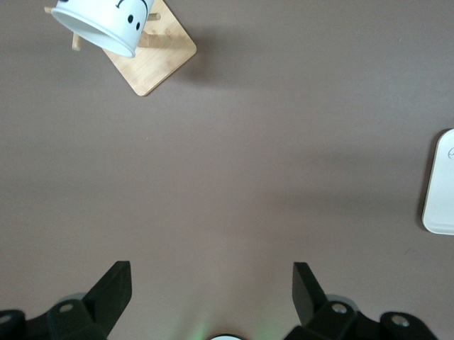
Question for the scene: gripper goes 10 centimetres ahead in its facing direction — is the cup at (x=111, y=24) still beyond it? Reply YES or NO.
YES
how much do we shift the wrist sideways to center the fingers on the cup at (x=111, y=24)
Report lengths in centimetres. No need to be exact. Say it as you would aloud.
left twelve centimetres
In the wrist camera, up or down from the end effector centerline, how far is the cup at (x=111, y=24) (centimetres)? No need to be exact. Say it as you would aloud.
up twenty-one centimetres
